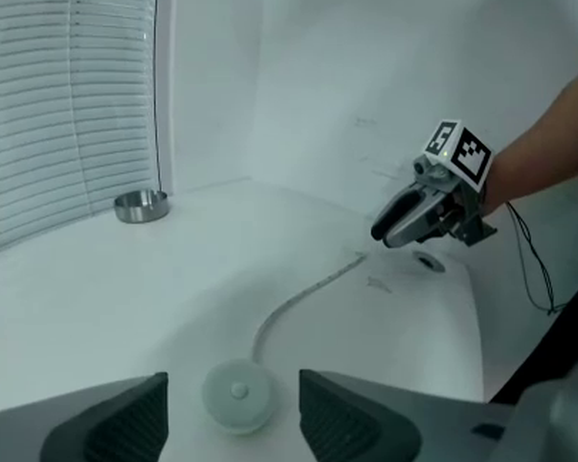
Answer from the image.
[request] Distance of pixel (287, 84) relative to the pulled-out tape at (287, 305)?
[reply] approx. 22in
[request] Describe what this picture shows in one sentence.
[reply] A round tape measure with its tape pulled out lies on a white surface, with a metal bowl further back and a person's arm with a gripper device reaching in from the right.
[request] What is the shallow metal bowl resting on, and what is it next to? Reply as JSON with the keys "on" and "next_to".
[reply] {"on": "white table", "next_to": "window blinds"}
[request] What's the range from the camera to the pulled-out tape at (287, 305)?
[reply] approx. 9in
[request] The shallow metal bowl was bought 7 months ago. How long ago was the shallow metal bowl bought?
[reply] 7 months ago
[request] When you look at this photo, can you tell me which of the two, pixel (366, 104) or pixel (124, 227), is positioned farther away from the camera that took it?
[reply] pixel (366, 104)
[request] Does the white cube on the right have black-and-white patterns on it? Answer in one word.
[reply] Yes
